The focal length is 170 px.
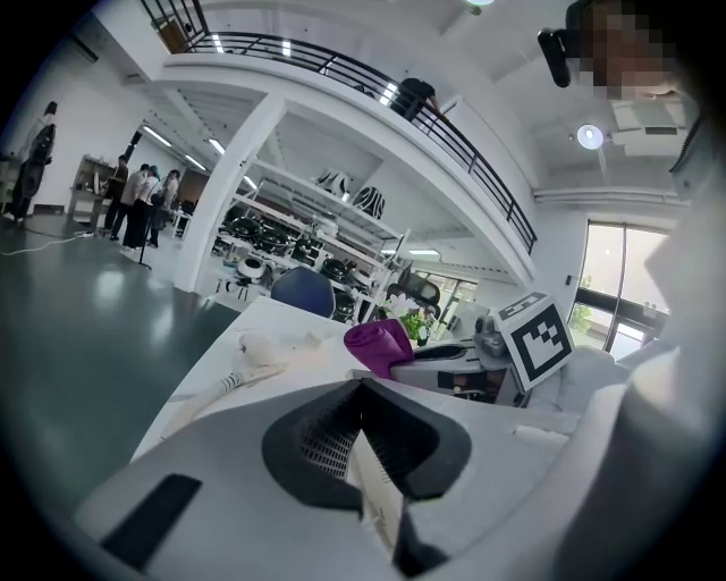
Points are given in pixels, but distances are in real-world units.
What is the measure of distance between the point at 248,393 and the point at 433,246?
4.590 m

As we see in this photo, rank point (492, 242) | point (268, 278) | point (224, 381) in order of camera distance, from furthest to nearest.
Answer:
point (492, 242) → point (268, 278) → point (224, 381)

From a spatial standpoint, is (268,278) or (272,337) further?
(268,278)

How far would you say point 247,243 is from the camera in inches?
60.75

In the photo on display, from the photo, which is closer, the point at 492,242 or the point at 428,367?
the point at 428,367

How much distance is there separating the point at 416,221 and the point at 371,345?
3.923 meters

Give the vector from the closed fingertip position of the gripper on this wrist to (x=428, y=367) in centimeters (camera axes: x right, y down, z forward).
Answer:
(6.3, 2.5, 5.5)

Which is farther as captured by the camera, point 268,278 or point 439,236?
point 439,236

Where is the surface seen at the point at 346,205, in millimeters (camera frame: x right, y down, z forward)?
(-152, -930, 1710)

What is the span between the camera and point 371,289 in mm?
2127

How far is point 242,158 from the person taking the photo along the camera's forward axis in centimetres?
123.8

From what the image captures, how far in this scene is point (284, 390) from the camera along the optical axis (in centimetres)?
21.6

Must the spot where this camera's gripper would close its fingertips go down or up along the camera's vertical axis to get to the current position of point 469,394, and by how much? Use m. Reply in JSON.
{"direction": "down", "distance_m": 0.054}

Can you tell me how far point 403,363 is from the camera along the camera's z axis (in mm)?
189

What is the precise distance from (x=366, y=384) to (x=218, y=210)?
83.20 inches

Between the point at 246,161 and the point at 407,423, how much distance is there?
2246mm

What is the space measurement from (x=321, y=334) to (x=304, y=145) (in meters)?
3.514

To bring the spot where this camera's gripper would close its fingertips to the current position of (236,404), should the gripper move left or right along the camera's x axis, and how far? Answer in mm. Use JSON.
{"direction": "left", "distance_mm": 154}

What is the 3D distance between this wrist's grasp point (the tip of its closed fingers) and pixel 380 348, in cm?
8.4

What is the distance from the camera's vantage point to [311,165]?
3003 mm

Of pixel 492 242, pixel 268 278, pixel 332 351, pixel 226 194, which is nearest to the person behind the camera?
pixel 332 351

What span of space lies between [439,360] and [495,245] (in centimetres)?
307.1

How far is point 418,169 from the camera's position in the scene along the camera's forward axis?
1.701m

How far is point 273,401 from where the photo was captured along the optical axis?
7.3cm

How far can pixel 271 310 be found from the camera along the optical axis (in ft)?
1.513

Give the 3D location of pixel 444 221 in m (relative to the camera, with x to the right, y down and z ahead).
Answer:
(1.608, -1.375, 2.981)

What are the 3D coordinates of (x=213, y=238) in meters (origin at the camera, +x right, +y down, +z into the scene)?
(-1.559, -0.575, 1.447)
